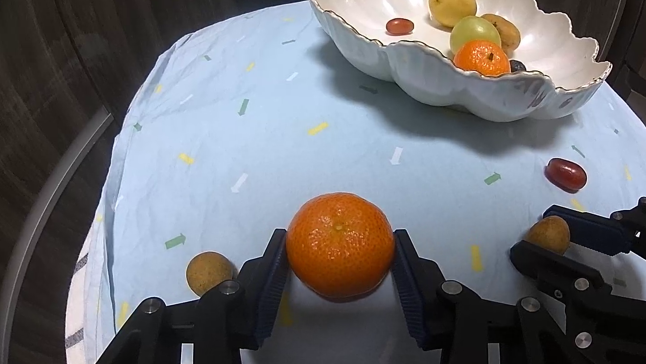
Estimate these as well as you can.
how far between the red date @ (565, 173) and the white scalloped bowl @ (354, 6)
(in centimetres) 24.1 centimetres
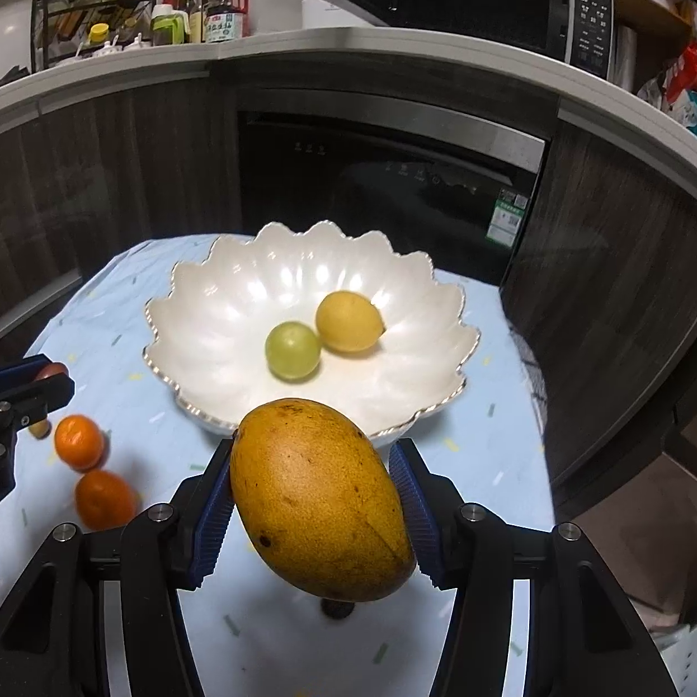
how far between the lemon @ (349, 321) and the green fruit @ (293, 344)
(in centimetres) 5.3 centimetres
